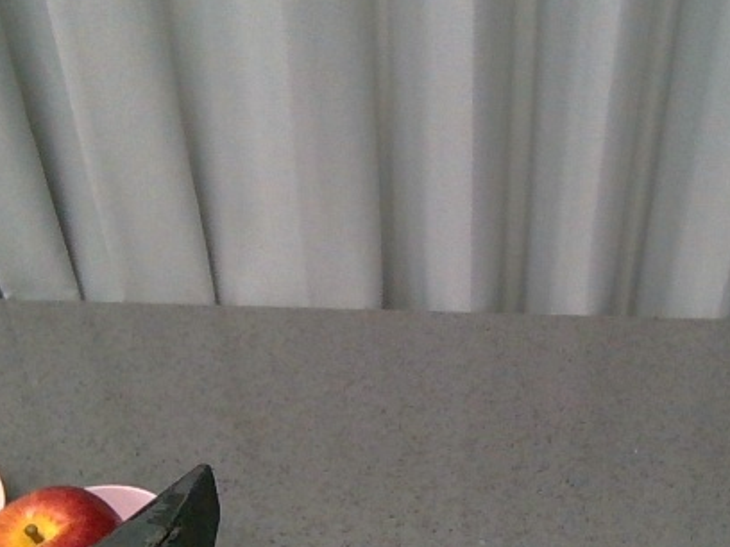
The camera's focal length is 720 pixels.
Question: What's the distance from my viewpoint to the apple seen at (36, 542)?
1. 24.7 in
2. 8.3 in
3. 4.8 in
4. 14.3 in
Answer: 4

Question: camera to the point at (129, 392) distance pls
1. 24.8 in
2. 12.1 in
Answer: 1

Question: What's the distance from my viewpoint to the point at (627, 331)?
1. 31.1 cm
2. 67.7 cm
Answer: 2

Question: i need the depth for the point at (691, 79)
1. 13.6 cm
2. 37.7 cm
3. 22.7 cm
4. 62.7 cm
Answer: 4

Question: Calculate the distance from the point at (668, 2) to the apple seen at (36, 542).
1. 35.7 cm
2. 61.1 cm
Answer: 2

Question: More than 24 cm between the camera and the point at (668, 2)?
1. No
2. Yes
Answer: 2

